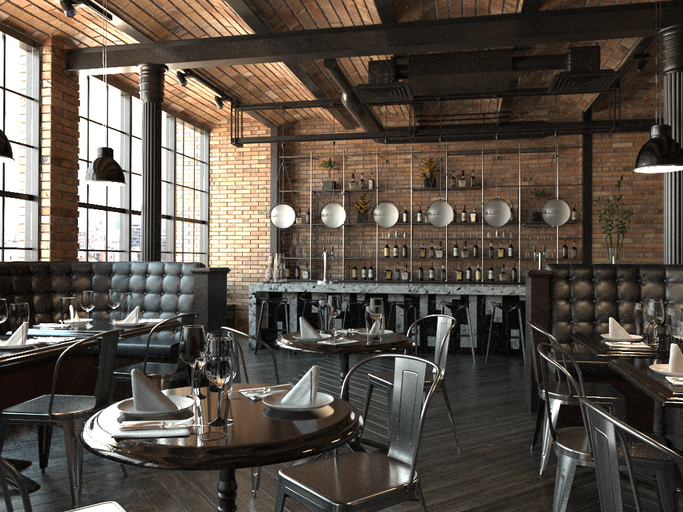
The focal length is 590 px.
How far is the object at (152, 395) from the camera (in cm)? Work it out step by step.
Endpoints: (118, 403), (193, 403)
True size ≈ 23.4 cm
Apparent size = 193 − 118 = 75 px
Depth = focal length × true size / apparent size = 590 × 23.4 / 75 = 184.1 cm
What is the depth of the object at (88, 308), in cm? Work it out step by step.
Endpoints: (87, 290), (87, 328)
True size ≈ 26.5 cm
Apparent size = 328 − 290 = 38 px
Depth = focal length × true size / apparent size = 590 × 26.5 / 38 = 411.4 cm
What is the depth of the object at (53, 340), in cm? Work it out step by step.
Endpoints: (26, 340), (74, 340)
True size ≈ 27.8 cm
Apparent size = 74 − 26 = 48 px
Depth = focal length × true size / apparent size = 590 × 27.8 / 48 = 341.7 cm
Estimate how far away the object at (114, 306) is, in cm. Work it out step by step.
Endpoints: (114, 290), (112, 323)
True size ≈ 24.7 cm
Apparent size = √((114 − 112)² + (323 − 290)²) = 33 px
Depth = focal length × true size / apparent size = 590 × 24.7 / 33 = 441.6 cm
